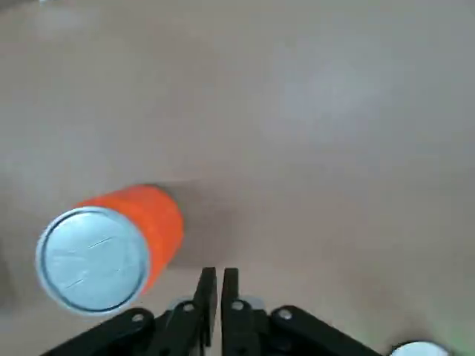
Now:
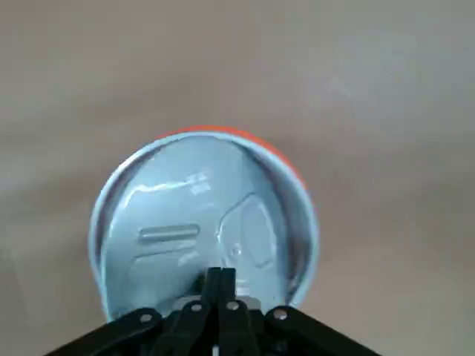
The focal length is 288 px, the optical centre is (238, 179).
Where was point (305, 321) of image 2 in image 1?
on the gripper
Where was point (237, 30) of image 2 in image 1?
[155, 110]
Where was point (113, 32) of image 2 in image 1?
[73, 111]
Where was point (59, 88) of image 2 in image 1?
[39, 147]
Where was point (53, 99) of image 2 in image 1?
[35, 154]
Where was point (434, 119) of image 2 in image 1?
[289, 170]
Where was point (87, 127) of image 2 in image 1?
[58, 173]
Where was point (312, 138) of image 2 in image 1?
[205, 182]
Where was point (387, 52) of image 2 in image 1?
[255, 125]
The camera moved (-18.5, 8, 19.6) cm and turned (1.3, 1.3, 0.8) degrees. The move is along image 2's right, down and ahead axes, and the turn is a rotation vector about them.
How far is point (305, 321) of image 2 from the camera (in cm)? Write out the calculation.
Match in image 1: it moves with the camera, so can't triangulate
Estimated depth ≈ 9.6 cm
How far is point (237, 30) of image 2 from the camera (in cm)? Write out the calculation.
Match in image 1: (155, 110)
Lens distortion: small
Corrected for the turn = (155, 110) rotated by (-1.3, -1.3, -0.8) degrees = (147, 118)
Parallax in x = 147 - 237 = -90 px
Pixels from centre = 147 - 238 = -91 px
Depth = (focal length · move right - pixels from centre · move ahead) / parallax = (288 · (-18.5) - (-91) · 19.6) / (-90) = (-5328 - (-1783.6)) / (-90) = -3544.4 / (-90) = 39.4 cm
